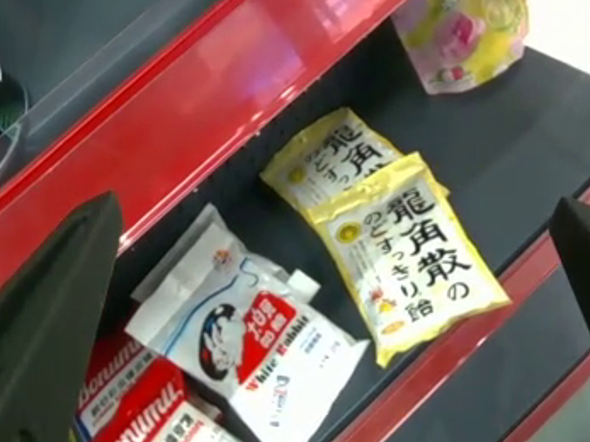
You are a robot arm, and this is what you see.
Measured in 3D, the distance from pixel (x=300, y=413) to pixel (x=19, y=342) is 45.9 cm.
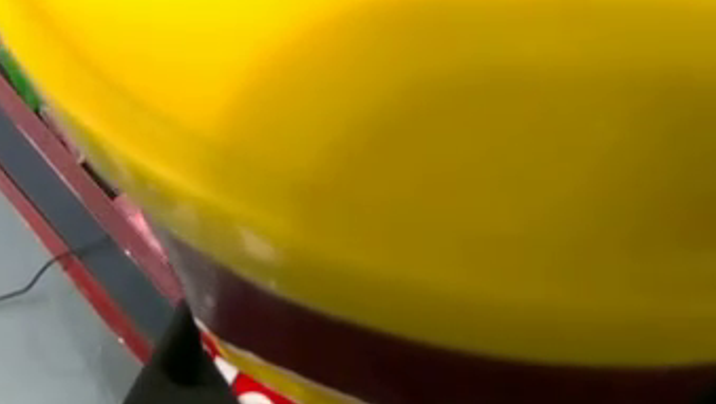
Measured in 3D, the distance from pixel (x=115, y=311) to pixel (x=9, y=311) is 22.0 cm.
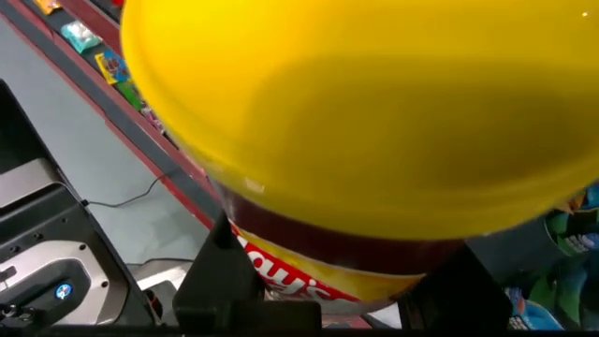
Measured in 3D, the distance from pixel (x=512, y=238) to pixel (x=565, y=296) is 11.2 cm.
